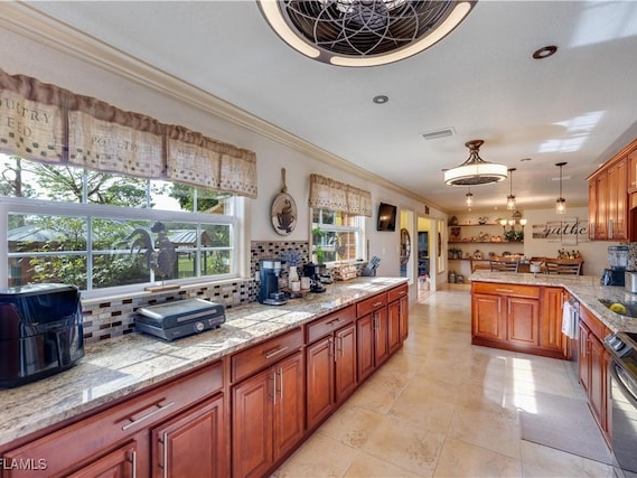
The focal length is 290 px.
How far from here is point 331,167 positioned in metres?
3.56

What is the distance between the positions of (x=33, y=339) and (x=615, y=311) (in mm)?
3314

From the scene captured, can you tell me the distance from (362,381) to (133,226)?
2229 millimetres

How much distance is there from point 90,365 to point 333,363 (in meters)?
1.52

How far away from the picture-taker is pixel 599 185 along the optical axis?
308 centimetres

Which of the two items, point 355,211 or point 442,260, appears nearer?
point 355,211

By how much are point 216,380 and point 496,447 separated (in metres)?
1.90

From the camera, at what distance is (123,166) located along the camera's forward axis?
1.62 meters

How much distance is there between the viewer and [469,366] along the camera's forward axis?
3108 mm

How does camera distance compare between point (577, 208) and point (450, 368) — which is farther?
point (577, 208)

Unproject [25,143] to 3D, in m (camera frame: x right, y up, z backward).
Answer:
(-1.25, 0.41, -1.28)

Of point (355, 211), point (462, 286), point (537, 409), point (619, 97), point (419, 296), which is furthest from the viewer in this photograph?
point (462, 286)

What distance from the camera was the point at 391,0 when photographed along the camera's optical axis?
39.8 inches

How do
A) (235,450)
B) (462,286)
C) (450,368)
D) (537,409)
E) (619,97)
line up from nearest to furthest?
(235,450) < (619,97) < (537,409) < (450,368) < (462,286)

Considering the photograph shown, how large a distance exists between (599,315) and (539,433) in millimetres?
947

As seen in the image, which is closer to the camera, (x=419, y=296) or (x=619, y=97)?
(x=619, y=97)

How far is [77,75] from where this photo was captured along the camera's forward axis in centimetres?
152

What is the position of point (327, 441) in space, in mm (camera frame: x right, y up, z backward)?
(65, -1394, -2002)

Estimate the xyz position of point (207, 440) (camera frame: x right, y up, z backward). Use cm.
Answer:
(-50, -91, -134)

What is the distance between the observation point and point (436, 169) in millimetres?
4061

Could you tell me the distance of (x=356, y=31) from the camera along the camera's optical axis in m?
1.13

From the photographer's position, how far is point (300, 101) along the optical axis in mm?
2105

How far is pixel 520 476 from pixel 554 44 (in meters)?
2.39
